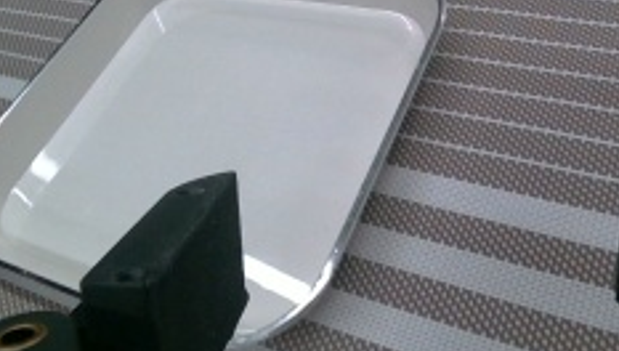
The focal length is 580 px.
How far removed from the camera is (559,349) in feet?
0.460

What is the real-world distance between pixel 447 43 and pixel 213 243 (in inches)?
5.82

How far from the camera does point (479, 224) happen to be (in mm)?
166

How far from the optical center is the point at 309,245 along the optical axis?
18.1 centimetres

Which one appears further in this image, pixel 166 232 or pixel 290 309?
pixel 290 309

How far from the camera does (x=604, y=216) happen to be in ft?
0.507

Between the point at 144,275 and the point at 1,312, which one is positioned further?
the point at 1,312

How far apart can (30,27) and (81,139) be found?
92 mm

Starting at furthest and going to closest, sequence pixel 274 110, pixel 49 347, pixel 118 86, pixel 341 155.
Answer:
pixel 118 86 > pixel 274 110 > pixel 341 155 > pixel 49 347

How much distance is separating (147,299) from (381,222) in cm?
11.6

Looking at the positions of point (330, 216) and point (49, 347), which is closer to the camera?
point (49, 347)

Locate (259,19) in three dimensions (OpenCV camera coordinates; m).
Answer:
(-0.020, -0.065, 0.247)

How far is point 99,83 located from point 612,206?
207mm

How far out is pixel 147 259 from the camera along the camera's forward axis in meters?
0.074

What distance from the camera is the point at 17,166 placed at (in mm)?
241

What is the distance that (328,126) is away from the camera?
8.03 inches

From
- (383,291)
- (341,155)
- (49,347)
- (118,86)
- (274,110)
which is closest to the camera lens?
(49,347)

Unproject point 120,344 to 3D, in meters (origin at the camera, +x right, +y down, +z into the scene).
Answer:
(-0.022, 0.020, 0.071)

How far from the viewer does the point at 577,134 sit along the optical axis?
0.561 ft

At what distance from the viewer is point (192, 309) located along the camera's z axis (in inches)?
3.16

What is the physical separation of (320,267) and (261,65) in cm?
9.3

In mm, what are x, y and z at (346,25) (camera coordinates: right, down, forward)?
(15, -59, 228)

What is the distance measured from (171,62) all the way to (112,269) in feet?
0.619
